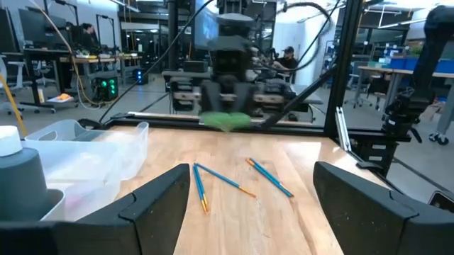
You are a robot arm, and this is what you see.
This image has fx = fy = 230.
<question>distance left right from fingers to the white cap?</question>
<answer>Centering the tool tip on the white cap calls for a sideways translation of 0.215 metres left.</answer>
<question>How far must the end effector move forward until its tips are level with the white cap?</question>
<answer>To be level with the white cap, the gripper must still advance 0.100 metres.</answer>
